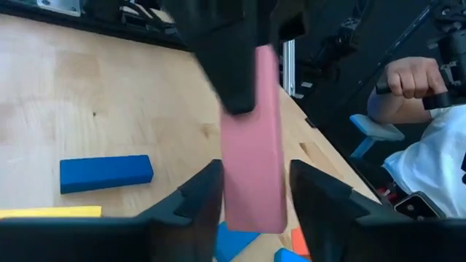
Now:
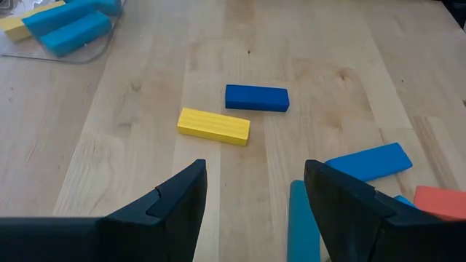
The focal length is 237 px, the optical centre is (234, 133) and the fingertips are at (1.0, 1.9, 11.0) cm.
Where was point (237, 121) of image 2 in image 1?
[82, 210]
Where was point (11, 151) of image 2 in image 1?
out of view
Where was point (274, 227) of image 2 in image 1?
out of view
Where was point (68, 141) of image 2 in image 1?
out of view
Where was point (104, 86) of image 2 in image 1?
out of view
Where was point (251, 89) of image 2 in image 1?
[100, 162]
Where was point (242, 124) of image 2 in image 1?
[90, 212]
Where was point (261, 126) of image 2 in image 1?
[119, 208]
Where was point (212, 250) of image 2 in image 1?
out of view
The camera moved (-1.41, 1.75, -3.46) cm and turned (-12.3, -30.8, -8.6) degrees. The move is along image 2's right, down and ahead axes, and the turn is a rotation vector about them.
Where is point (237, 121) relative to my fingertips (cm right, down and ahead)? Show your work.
In image 1: (82, 210)
Lens distortion: small
Corrected for the turn = (82, 210) rotated by (12.3, 30.8, 8.6) degrees = (224, 138)
Parallax in y = 138 − 121 = 17 px
Pixels from centre = 138 − 133 = 5 px
Depth = (focal length × move down − pixels from centre × move ahead) / parallax = (237 × 1.75 − 5 × (-3.46)) / 17 = (414.75 − (-17.3)) / 17 = 432.05 / 17 = 25.4 cm
Right of the camera = (x − centre x) × depth / focal length = (237 − 234) × 25.4 / 237 = 0.3 cm
Down from the camera = (y − centre y) × depth / focal length = (121 − 133) × 25.4 / 237 = -1.3 cm
From the fingertips = (right, down, depth) − fingertips = (0.3, -1.3, 25.4) − (1.0, 1.9, 11.0) = (-0.7, -3.2, 14.4) cm
Would the fingertips close on that exact spot? no
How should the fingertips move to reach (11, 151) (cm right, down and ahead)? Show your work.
In image 1: out of view, so can't triangulate
Estimated depth ≈ 21.6 cm
Right of the camera ≈ -20.7 cm
Down from the camera ≈ 1.7 cm
From the fingertips = (right, down, depth) − fingertips = (-20.7, 1.7, 21.6) − (1.0, 1.9, 11.0) = (-21.7, -0.2, 10.6) cm
Would the fingertips close on that exact spot? no
